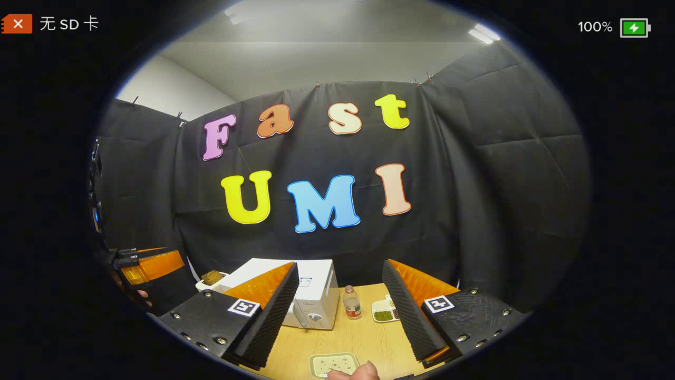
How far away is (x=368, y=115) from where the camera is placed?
0.863 meters

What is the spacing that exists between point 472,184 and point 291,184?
0.908 meters

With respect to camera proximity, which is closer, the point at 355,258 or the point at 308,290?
the point at 308,290

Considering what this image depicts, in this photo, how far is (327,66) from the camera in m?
1.717

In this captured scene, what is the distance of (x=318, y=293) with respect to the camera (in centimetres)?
43.0

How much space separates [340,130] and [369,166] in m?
0.277

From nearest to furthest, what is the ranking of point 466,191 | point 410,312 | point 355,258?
point 410,312 → point 466,191 → point 355,258

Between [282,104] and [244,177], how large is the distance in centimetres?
54.3

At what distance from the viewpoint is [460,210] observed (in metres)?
0.679

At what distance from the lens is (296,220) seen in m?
0.833

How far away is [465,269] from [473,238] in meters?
0.189

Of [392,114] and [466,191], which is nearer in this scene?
[466,191]

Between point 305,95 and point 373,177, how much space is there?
0.714 m

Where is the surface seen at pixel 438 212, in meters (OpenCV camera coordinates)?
(0.549, 0.121, 0.802)

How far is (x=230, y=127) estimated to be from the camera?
843mm

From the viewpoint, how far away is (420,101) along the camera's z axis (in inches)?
33.60

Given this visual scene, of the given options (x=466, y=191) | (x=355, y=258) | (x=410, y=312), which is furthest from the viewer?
(x=355, y=258)

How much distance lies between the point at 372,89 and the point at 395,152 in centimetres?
52.5

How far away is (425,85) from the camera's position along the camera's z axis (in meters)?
0.802

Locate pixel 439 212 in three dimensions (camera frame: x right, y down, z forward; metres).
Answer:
(0.552, 0.121, 0.801)

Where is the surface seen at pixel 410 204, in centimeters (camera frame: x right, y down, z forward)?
(37.6, 6.5, 82.4)

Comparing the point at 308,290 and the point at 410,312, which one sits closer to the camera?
the point at 410,312

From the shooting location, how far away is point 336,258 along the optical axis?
2.689 feet
